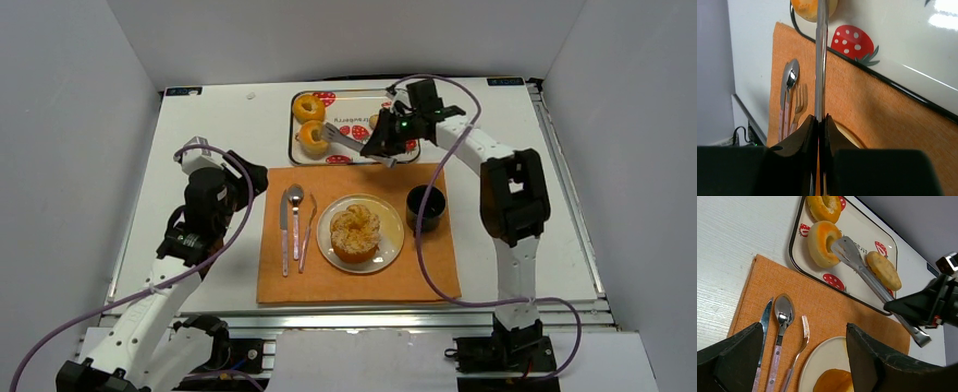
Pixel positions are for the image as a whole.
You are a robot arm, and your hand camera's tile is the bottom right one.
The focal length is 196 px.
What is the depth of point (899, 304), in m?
0.368
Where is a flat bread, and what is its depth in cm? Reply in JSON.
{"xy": [883, 269], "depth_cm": 51.6}
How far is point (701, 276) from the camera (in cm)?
29.1
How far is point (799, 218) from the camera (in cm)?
40.5
